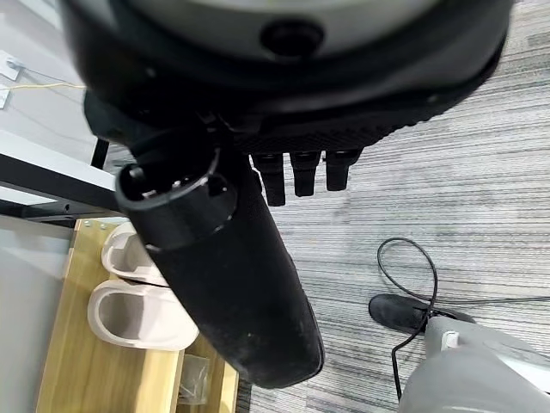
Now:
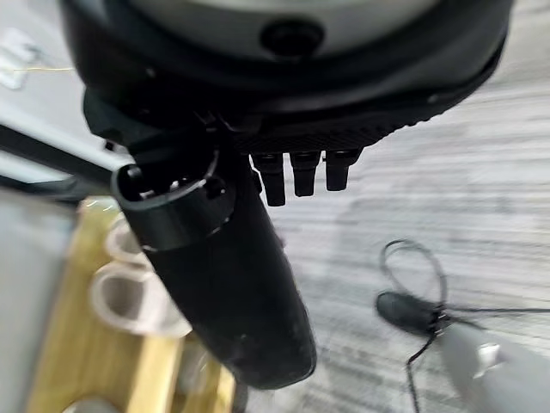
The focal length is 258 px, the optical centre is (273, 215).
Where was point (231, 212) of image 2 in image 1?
on the gripper
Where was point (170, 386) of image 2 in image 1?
[174, 397]
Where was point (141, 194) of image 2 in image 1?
on the gripper
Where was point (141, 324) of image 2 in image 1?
[141, 340]
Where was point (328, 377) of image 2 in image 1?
[328, 376]
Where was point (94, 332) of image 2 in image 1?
[95, 349]
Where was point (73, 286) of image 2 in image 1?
[71, 306]
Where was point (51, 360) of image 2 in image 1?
[54, 380]
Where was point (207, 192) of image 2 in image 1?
on the gripper
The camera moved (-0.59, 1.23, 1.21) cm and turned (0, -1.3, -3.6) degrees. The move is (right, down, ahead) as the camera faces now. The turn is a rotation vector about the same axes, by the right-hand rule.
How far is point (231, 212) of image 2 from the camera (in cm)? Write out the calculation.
Same point in image 1: it moves with the camera, so can't triangulate
Estimated depth: about 6.8 cm
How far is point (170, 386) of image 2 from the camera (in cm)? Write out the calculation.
Same point in image 1: (174, 397)
Lens distortion: small
Corrected for the turn = (174, 397) rotated by (0, 1.3, 3.6) degrees = (170, 389)
Parallax in y = 389 - 386 = 3 px, too small to triangulate
Estimated depth: about 37.7 cm
